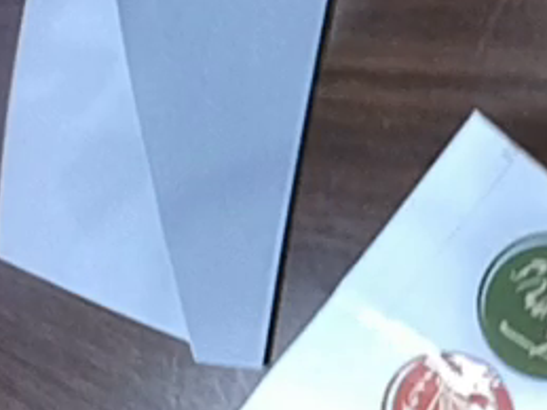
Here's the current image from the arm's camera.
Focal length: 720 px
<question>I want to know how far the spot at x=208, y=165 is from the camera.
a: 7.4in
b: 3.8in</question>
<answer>a</answer>
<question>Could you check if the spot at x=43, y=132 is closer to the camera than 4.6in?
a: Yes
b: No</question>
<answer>b</answer>
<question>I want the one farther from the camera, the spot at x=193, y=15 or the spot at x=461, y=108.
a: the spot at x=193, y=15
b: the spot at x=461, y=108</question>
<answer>a</answer>
